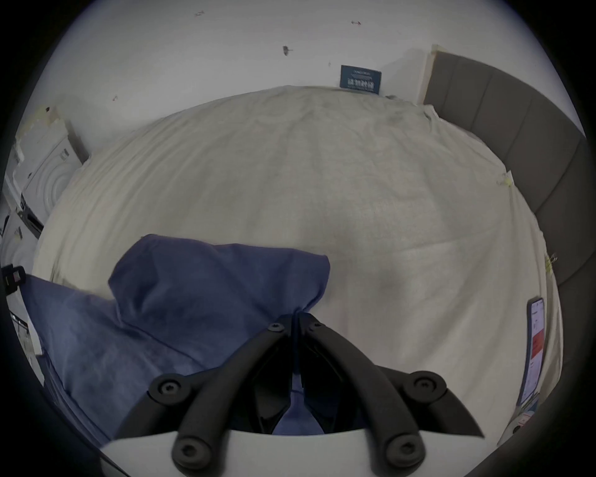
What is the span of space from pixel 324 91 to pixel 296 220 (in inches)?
23.34

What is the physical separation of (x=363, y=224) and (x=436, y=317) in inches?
4.23

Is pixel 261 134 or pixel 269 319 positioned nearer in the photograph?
pixel 269 319

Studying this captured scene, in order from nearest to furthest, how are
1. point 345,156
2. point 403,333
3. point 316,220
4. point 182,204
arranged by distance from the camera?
point 403,333 < point 316,220 < point 182,204 < point 345,156

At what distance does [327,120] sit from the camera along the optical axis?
285 millimetres

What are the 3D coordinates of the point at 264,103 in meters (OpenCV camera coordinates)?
(-0.094, -0.369, 0.383)

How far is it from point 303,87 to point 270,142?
0.533 meters

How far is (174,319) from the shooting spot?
113 millimetres

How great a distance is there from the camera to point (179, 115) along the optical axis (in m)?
0.453

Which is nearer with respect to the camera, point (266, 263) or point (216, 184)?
point (266, 263)

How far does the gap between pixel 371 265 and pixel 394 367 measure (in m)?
0.084

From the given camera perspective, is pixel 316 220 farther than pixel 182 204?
No

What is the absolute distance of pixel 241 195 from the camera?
182 millimetres

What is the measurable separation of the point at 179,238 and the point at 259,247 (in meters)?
0.085

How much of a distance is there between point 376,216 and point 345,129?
0.196m

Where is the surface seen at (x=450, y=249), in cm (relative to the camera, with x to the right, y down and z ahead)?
(15.5, 1.1, 13.6)

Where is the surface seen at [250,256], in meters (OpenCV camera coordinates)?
(-0.037, 0.014, 0.135)

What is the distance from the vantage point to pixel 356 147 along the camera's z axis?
22.6 centimetres

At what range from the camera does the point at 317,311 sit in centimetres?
12.0

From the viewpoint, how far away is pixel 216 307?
117 mm

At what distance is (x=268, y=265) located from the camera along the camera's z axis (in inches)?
5.14

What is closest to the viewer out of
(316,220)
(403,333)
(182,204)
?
(403,333)

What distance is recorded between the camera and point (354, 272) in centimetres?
13.5
